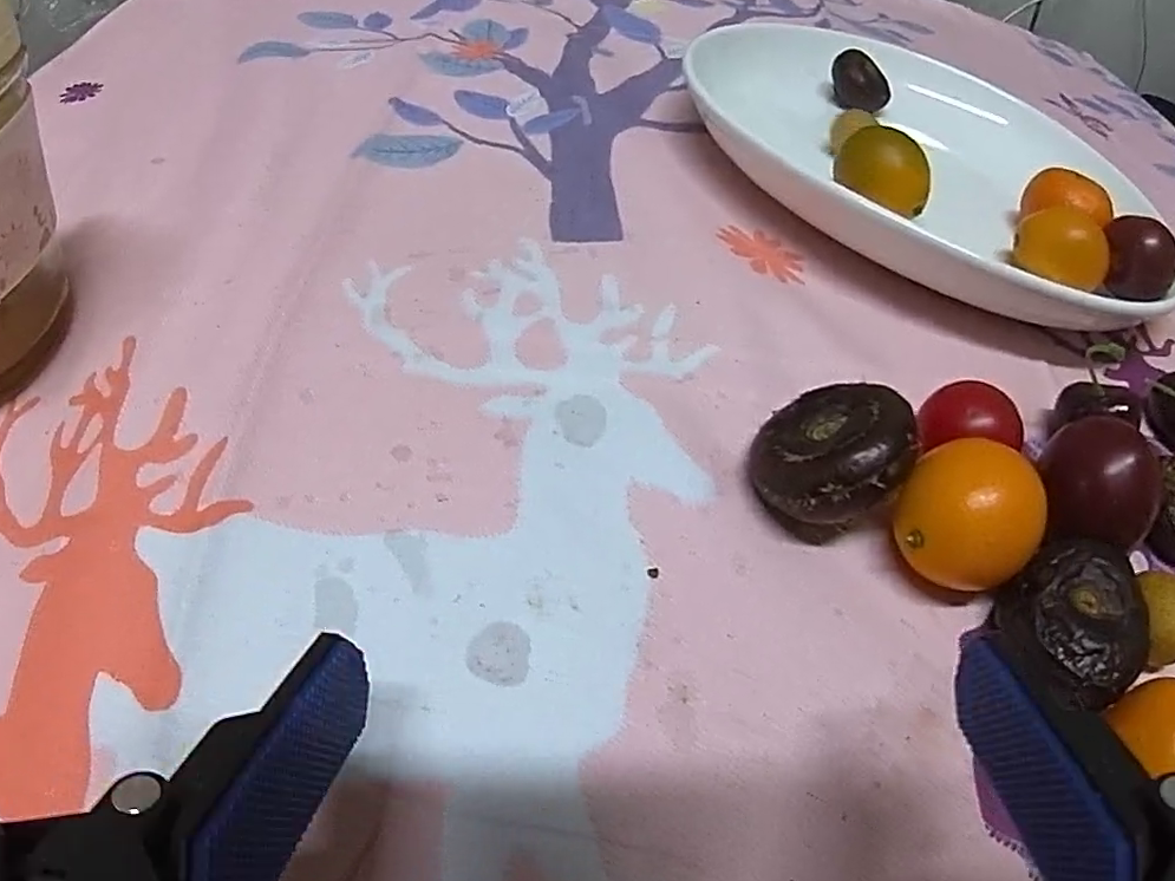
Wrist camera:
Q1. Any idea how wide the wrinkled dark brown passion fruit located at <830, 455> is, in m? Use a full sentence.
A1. The true width of the wrinkled dark brown passion fruit located at <830, 455> is 0.043m.

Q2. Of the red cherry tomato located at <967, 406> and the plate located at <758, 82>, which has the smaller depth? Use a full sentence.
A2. Weighing the red cherry tomato located at <967, 406> against the plate located at <758, 82> for camera distance, the nearer is the red cherry tomato.

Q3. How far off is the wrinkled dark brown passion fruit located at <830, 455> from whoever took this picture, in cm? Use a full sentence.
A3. From the lens, the wrinkled dark brown passion fruit located at <830, 455> is about 16.0cm away.

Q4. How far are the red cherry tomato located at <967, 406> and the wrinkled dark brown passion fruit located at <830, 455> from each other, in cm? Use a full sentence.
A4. Taking depth into account, the red cherry tomato located at <967, 406> and the wrinkled dark brown passion fruit located at <830, 455> are 5.1cm apart.

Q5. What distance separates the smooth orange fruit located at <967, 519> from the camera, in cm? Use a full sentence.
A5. From the lens, the smooth orange fruit located at <967, 519> is about 15.2cm away.

